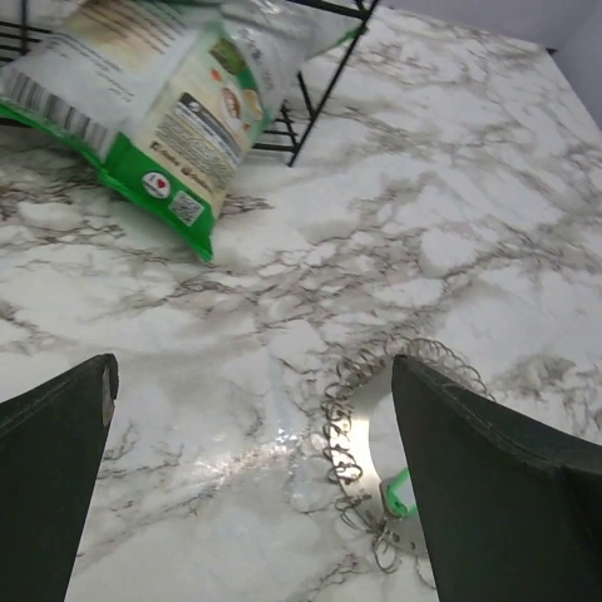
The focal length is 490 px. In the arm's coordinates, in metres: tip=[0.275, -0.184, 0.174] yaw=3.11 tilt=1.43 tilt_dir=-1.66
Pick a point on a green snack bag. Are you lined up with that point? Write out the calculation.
Green snack bag: at (161, 90)
Spot straight below the gripper: (163, 477)
Offset right in the picture: about -0.041 m
Offset up in the picture: about 0.207 m
Picture right, in the arm's axes = (cos(yaw), sin(yaw)) = (cos(3.11), sin(3.11)) = (-1.000, 0.032)
Picture up, in the arm's axes = (-sin(yaw), cos(yaw)) = (-0.032, -1.000)
Move = offset right * picture right + offset up * picture up = -0.041 * (-1.000, 0.032) + 0.207 * (-0.032, -1.000) = (0.034, -0.208) m
Target = tip + move = (0.275, -0.184) + (0.034, -0.208) = (0.309, -0.392) m
Length of the move = sqrt(0.034^2 + (-0.208)^2) = 0.211 m
Lined up (within 0.02 m)? 0.211 >= 0.02, so no
